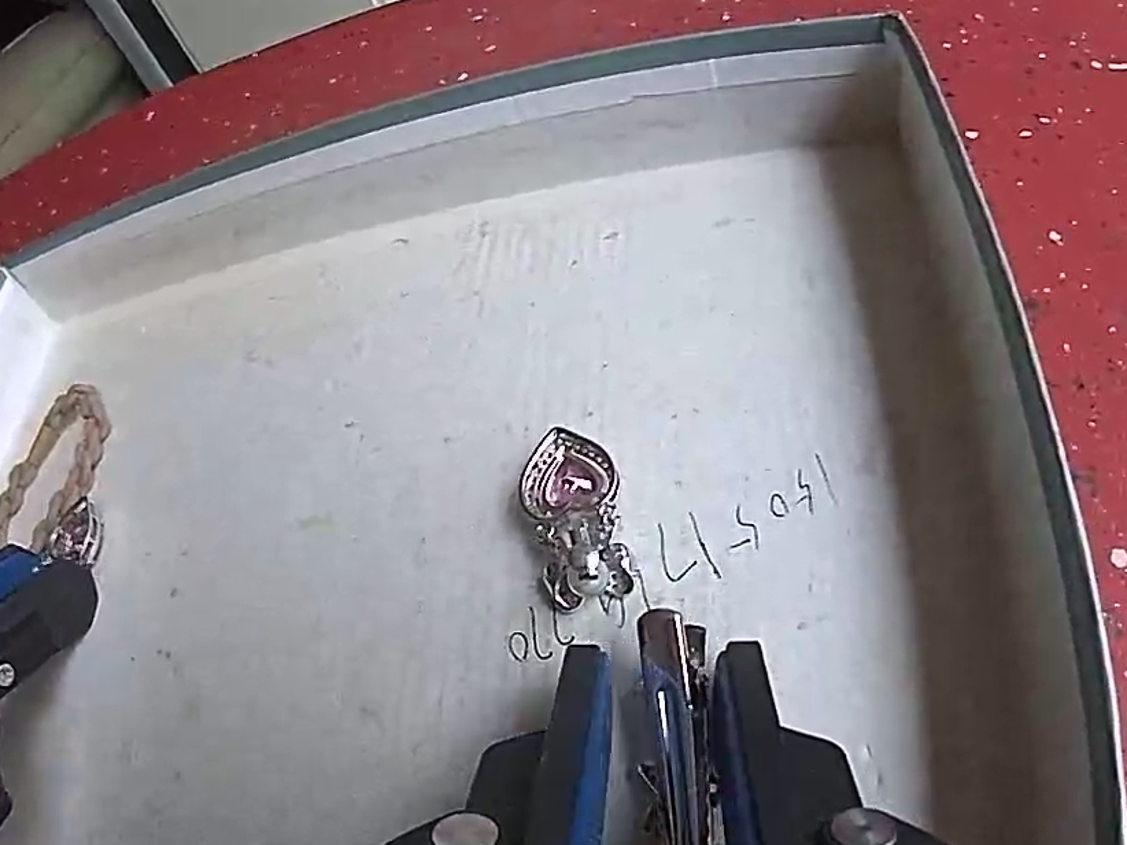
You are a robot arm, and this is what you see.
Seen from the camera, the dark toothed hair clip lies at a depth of 0.115 m.
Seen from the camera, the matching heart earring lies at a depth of 0.149 m.
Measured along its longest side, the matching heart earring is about 0.033 m.
